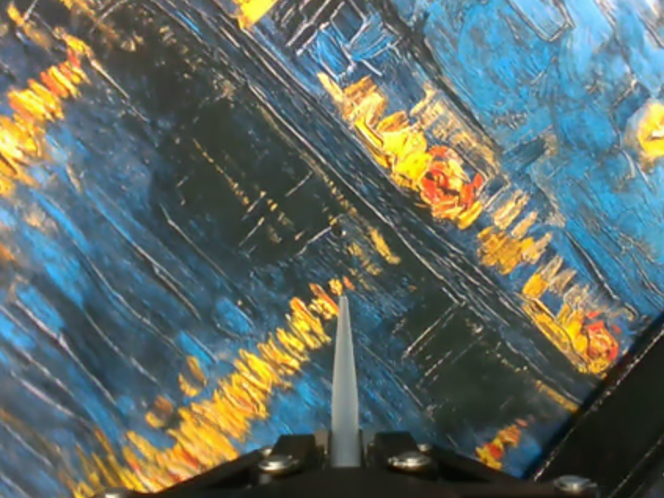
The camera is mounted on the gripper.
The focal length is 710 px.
Tell me the distance between the camera and the point at 83,347. (Unit: metres)

0.30

What's the depth of the point at 410,385 in this frame? (Unit: metres)

0.32

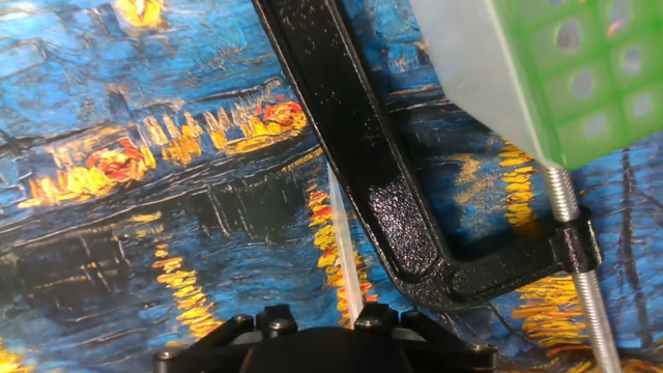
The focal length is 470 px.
Tell me the distance between the camera and the point at 600,83. (Unit: metres)

0.15

What's the depth of the point at 161,174 in this frame? (Unit: metres)

0.29

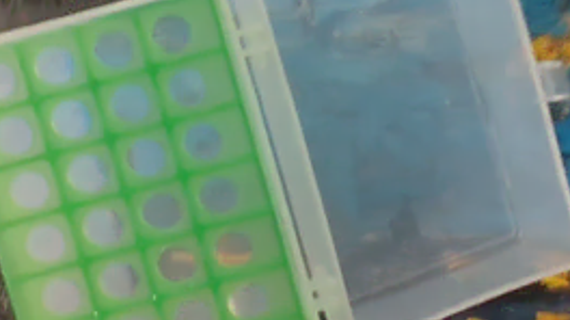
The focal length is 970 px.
Tell me the distance between the camera and the point at 370,178. (Unit: metres)

0.42

What's the depth of the point at 327,14 in this frame? (Unit: metres)

0.41

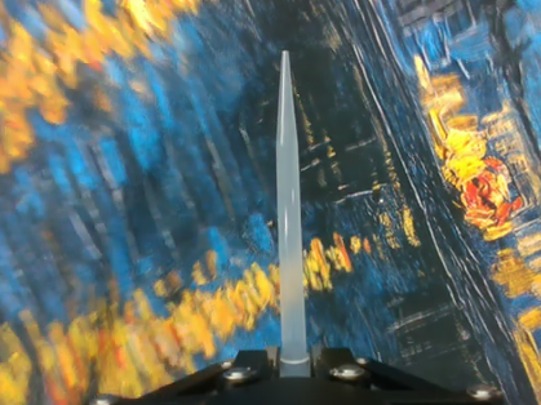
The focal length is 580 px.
Tell me the distance between the camera and the point at 487,339. (Unit: metres)

0.27

What's the depth of the point at 101,56 in this frame? (Unit: metres)

0.27

